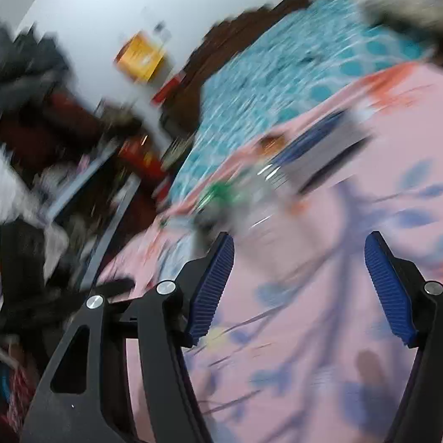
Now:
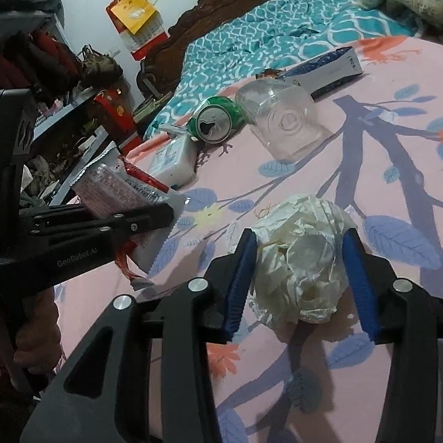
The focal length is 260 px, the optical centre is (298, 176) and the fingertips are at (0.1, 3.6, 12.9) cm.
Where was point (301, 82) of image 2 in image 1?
[295, 171]
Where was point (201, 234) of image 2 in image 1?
[209, 359]
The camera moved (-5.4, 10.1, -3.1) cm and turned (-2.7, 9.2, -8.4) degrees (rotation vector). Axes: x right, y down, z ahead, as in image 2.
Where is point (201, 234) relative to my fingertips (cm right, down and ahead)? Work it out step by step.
Match in image 1: (209, 359)
Lens distortion: too large to triangulate
Depth ≈ 21.9 cm
Right of the camera ≈ -8.8 cm
Down from the camera ≈ 5.3 cm
From the fingertips = (right, down, depth) - fingertips = (-8.8, 5.3, 21.9) - (0.1, 3.6, 12.9) = (-8.9, 1.7, 9.0) cm
Would the fingertips close on that exact spot? no
